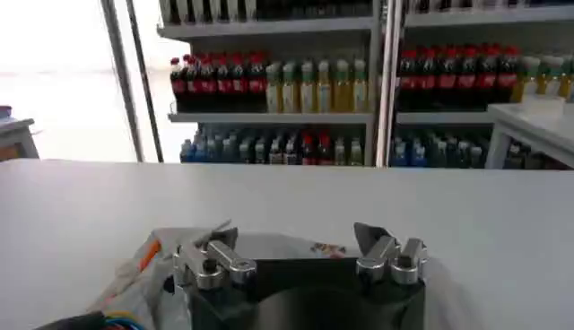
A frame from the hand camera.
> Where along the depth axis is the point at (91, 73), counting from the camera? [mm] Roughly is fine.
about 2026 mm
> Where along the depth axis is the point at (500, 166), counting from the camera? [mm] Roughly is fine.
about 1018 mm
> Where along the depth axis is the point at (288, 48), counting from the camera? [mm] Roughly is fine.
about 1492 mm
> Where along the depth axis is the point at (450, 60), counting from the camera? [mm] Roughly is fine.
about 1118 mm
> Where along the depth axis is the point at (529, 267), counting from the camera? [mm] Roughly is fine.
about 279 mm
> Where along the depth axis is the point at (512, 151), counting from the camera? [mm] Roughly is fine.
about 1186 mm
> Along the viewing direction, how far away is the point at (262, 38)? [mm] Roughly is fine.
about 1471 mm
